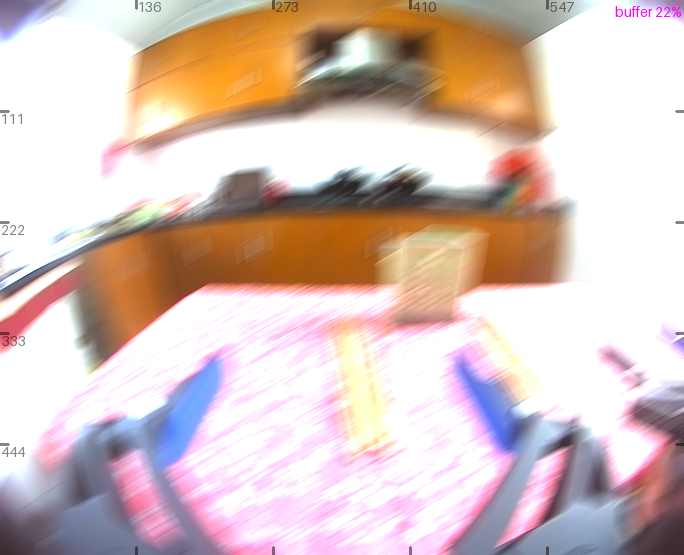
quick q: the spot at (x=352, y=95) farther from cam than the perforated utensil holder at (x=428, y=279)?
Yes
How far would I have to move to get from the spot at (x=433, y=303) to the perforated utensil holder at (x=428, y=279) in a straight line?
0.04 meters
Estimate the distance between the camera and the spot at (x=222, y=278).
1.58 meters
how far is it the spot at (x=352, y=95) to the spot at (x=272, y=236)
1.24 meters
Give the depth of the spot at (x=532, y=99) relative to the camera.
1.34 meters
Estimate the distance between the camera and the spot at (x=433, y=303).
0.39 meters
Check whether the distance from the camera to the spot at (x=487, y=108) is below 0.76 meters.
No
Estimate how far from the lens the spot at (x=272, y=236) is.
1.50 meters
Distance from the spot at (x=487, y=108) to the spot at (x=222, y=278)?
2.24 meters
